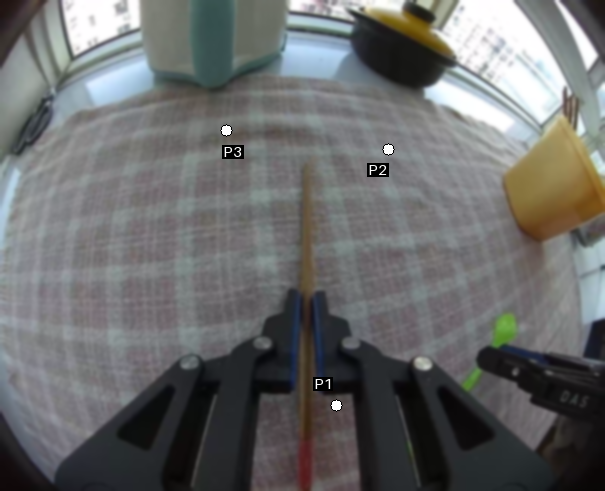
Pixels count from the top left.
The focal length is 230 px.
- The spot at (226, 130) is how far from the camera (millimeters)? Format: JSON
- {"value_mm": 159}
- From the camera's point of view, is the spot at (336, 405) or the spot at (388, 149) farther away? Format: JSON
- {"value": "spot at (388, 149)"}
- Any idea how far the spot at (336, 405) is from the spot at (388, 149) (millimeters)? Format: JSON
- {"value_mm": 199}
